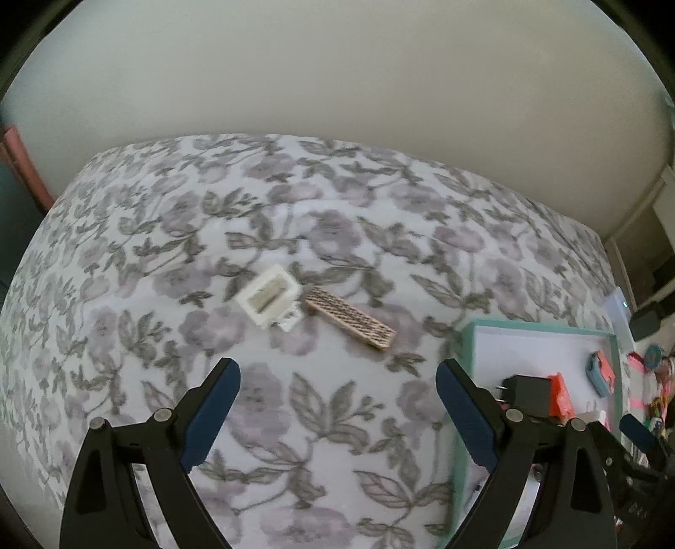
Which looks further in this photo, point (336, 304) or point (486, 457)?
point (336, 304)

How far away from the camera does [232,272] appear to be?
0.821ft

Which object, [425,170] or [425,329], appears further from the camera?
[425,170]

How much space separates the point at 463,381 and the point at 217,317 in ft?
0.71

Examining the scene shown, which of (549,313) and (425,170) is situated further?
(425,170)

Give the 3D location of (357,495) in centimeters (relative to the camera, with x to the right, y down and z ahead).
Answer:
(1.7, 16.9, 16.5)

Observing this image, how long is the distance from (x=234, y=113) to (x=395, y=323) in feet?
1.45

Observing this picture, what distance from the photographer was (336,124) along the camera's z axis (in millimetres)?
366

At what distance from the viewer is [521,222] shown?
312 mm

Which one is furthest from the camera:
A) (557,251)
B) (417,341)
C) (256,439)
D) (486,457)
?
(557,251)

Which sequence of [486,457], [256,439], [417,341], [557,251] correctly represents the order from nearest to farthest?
1. [486,457]
2. [256,439]
3. [417,341]
4. [557,251]

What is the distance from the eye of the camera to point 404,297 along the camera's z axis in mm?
245

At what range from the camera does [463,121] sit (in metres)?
0.31

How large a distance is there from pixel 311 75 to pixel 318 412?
1.462 feet

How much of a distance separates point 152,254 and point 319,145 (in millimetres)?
286

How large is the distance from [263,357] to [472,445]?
7.23 inches

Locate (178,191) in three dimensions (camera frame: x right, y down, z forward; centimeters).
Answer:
(-23.0, -14.3, 30.9)

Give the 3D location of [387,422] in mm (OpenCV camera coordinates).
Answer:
(43, 111, 196)

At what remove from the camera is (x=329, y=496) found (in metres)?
0.16

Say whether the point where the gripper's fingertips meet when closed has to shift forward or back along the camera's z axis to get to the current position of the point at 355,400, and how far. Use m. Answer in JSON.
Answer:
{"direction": "forward", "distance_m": 0.073}

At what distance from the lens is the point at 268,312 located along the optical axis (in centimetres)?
21.2

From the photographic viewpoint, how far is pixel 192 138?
1.247 feet

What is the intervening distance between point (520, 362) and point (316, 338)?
0.22m

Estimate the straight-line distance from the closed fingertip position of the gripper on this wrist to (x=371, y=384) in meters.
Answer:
0.10

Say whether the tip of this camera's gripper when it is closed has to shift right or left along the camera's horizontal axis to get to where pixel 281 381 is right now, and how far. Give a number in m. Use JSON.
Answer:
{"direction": "left", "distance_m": 0.046}

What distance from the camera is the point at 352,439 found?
0.617 feet

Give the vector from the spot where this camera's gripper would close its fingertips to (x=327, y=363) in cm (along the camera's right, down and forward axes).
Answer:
(-0.8, 2.8, 8.6)
